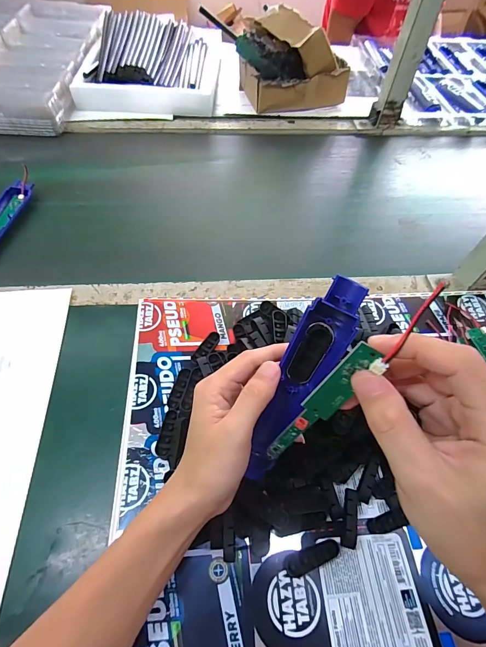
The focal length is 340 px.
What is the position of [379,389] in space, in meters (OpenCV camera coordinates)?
(0.074, 0.036, 0.185)

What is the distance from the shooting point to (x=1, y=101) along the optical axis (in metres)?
0.629

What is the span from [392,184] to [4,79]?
82.8 centimetres

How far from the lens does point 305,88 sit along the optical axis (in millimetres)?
706

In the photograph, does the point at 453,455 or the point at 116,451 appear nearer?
the point at 453,455

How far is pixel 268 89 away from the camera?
697mm

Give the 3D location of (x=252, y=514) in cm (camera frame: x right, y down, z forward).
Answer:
(0.8, 17.4, 30.6)

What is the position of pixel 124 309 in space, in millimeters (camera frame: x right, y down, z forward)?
(-156, -19, 449)

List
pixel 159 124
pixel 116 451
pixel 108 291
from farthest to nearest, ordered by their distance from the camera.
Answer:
1. pixel 159 124
2. pixel 108 291
3. pixel 116 451

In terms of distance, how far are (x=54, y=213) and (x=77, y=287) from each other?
7.20 inches

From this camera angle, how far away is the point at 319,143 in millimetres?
746

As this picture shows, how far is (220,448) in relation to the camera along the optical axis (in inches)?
9.20

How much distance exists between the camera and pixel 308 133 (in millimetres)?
736

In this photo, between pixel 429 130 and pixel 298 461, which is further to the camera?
pixel 429 130

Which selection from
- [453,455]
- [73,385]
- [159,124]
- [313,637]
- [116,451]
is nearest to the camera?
[453,455]

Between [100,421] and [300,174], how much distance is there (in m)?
0.661

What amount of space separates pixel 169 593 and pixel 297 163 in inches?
30.45

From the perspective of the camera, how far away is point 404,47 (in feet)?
2.036

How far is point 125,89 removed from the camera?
0.711 meters

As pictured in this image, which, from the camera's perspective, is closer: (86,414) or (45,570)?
(45,570)

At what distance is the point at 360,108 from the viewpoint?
0.754m

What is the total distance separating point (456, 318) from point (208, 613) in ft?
1.402

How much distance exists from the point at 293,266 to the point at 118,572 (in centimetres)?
69.1
